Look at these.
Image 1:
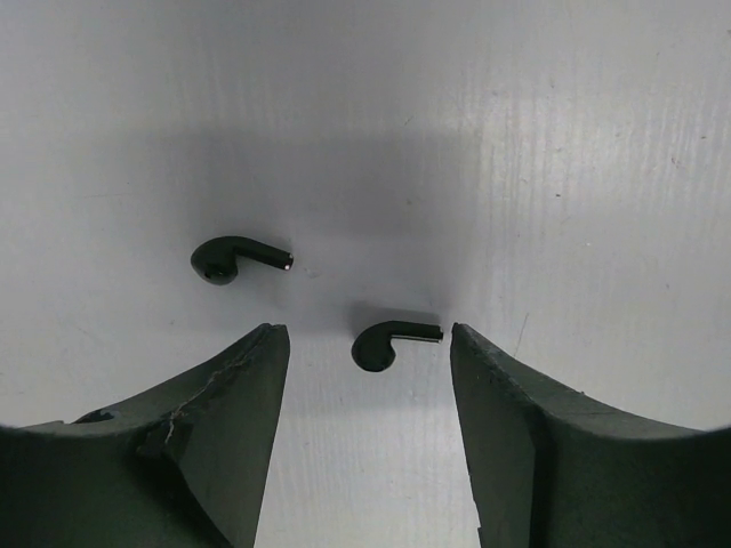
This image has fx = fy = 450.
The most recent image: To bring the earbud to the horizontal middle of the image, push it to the right.
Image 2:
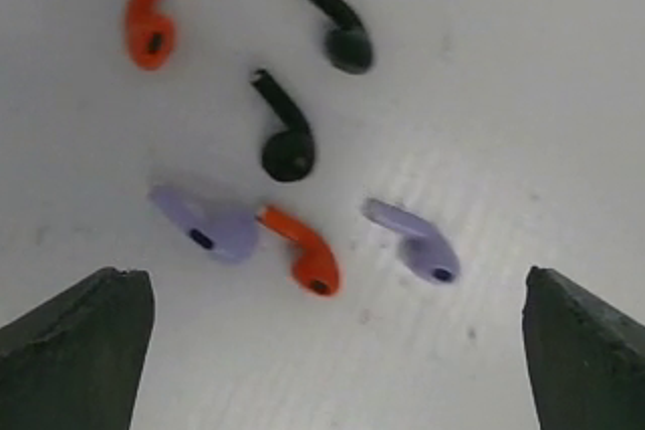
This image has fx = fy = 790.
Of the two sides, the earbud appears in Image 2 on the right.
